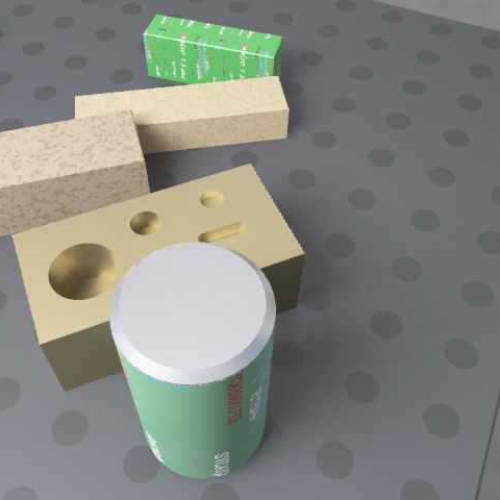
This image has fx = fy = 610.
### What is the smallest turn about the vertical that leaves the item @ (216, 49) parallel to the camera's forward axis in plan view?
75°

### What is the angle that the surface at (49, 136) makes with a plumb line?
90°

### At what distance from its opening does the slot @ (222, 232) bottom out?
0.9cm

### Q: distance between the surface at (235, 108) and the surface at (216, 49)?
6.2cm

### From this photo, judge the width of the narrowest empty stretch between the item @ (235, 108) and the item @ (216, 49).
0.6cm

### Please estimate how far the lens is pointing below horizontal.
53°

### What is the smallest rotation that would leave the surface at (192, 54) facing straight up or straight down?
90°

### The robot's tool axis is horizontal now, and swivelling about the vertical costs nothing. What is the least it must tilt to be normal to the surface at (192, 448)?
0°

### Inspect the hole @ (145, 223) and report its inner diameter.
1.8cm

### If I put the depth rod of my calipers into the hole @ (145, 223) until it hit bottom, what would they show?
1.4cm

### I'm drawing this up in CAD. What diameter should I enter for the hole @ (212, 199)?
1.4cm

